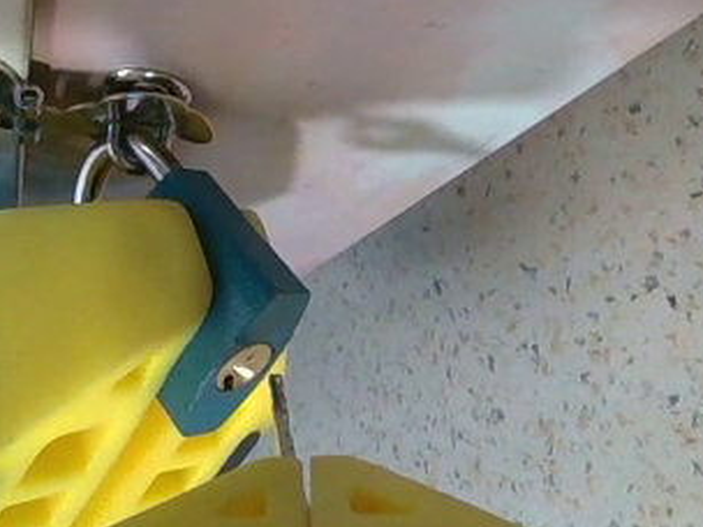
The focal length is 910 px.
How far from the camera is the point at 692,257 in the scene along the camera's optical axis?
0.155 metres

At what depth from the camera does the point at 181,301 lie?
0.107m

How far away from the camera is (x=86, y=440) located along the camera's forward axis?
112 millimetres

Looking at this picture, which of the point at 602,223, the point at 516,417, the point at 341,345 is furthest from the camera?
the point at 341,345

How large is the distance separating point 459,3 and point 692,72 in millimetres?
62

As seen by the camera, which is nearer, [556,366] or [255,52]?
[255,52]

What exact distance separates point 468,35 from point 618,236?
68 millimetres

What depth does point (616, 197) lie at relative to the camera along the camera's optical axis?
17.2 cm

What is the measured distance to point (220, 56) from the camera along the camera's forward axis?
0.375 feet

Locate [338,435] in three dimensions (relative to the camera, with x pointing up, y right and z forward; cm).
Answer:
(-5.4, -0.4, 29.6)

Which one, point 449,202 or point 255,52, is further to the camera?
point 449,202

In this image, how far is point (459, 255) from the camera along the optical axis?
0.737 ft

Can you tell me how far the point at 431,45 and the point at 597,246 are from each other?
7.3cm

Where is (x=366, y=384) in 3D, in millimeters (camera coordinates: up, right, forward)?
(-36, 4, 277)

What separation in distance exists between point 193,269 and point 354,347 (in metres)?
0.178

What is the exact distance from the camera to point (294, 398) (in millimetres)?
332

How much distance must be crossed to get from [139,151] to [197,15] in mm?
26

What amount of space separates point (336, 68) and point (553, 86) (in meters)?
0.039

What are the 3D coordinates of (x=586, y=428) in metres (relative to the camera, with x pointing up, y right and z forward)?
(-0.032, 0.045, 0.182)

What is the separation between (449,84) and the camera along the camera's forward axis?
0.441 ft

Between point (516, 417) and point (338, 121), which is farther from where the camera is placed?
point (516, 417)

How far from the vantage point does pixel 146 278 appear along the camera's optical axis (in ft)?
0.353

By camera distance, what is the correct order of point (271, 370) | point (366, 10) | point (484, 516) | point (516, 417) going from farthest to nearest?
point (516, 417)
point (271, 370)
point (366, 10)
point (484, 516)
